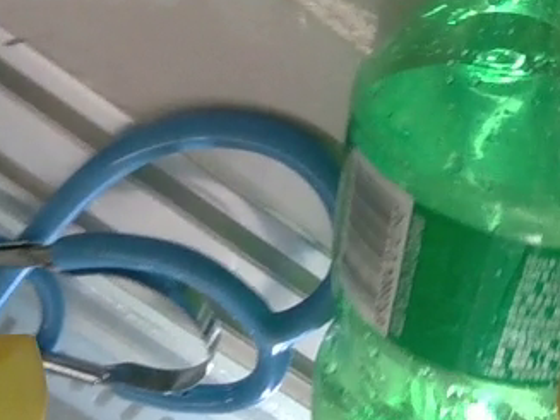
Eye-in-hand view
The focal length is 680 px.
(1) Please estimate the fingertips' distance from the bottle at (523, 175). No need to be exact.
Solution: Looks like 4 centimeters.
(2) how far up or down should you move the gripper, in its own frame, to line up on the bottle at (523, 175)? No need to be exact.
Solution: It's 2 centimeters up.
